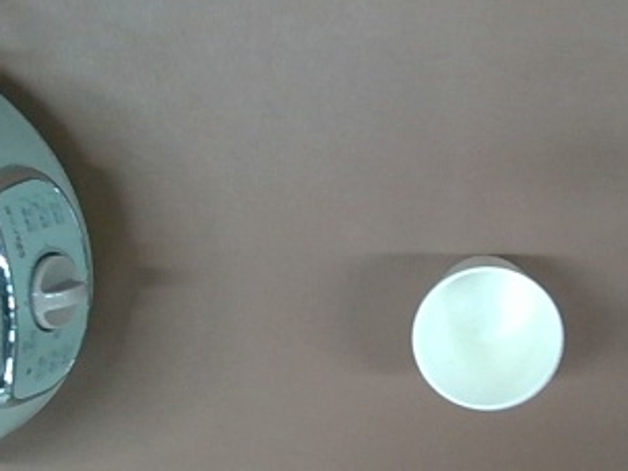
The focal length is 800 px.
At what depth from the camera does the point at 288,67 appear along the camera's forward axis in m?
0.476

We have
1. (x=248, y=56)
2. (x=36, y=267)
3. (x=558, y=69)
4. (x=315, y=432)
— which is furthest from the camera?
(x=315, y=432)

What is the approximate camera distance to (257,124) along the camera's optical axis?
1.591 feet

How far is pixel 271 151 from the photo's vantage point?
0.486 metres

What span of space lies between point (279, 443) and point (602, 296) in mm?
226

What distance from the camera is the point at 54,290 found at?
42.8cm

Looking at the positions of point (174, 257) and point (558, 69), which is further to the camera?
point (174, 257)

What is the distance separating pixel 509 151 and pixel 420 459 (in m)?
0.203

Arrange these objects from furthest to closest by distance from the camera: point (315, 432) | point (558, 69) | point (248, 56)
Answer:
point (315, 432)
point (248, 56)
point (558, 69)

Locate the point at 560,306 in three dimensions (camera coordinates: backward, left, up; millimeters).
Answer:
(-471, -150, -43)

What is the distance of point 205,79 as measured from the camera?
0.486 m

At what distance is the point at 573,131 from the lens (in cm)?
45.2

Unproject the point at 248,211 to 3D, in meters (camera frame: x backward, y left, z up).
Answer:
(-0.495, 0.037, 0.013)

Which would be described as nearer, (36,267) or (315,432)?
(36,267)

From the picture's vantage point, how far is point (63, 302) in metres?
0.434

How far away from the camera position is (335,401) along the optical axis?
0.507 metres

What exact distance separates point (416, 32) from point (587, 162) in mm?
123

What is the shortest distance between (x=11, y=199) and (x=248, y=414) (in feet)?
0.640

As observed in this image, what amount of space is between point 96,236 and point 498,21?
10.69 inches

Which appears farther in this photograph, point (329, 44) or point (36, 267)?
point (329, 44)

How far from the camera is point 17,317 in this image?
1.343 feet

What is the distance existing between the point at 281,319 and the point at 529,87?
0.203 m

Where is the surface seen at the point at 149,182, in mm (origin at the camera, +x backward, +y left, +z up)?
(-503, 96, 30)
